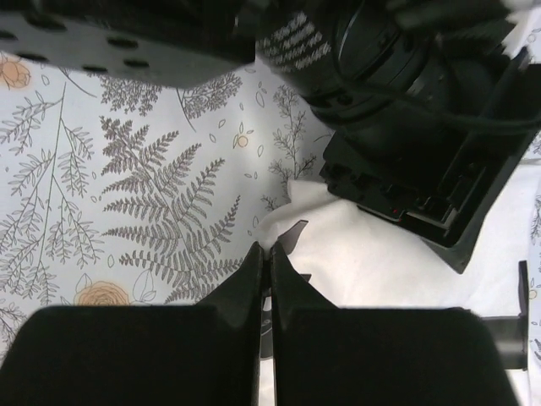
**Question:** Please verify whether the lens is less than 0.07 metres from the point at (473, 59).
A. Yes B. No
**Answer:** B. No

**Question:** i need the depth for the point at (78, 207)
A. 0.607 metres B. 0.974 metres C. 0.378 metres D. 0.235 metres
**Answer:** D. 0.235 metres

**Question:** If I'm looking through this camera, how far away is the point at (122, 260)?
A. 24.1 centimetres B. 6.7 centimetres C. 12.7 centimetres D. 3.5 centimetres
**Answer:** A. 24.1 centimetres

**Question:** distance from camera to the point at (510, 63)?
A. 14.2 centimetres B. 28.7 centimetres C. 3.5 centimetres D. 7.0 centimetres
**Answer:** A. 14.2 centimetres

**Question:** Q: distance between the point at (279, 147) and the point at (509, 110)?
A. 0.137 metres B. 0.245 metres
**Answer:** A. 0.137 metres

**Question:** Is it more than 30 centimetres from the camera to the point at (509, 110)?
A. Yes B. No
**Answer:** B. No

